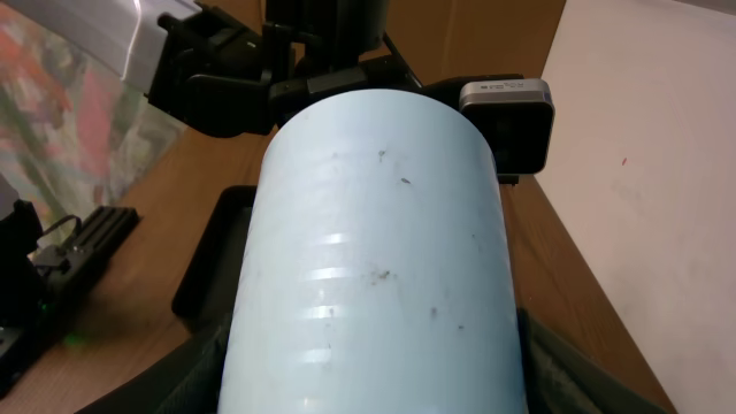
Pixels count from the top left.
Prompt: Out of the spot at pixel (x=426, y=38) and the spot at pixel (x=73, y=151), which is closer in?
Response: The spot at pixel (x=426, y=38).

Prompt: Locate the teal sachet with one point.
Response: Not in the image.

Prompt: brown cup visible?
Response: No.

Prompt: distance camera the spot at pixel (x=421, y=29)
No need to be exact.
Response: 80cm.

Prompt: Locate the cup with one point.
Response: (x=380, y=265)

